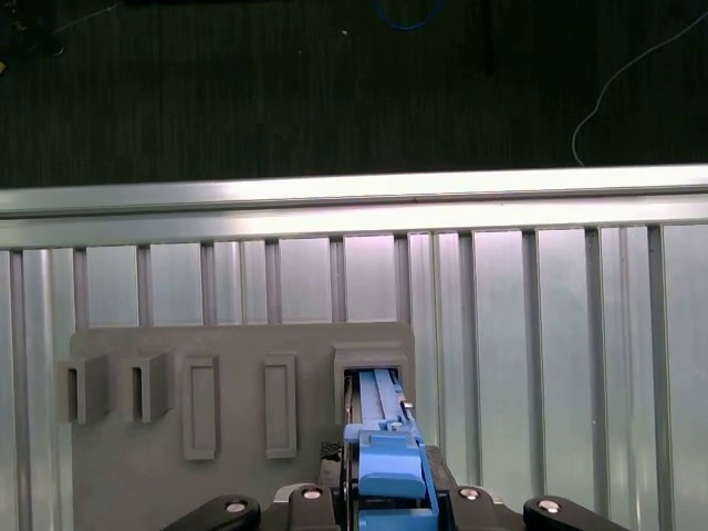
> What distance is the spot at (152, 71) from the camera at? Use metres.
1.062
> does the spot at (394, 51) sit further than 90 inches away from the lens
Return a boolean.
False
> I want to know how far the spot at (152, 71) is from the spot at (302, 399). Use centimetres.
108.6
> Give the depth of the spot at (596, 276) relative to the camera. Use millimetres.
273
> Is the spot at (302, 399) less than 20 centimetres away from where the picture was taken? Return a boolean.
False
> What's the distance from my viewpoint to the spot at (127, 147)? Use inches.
41.8
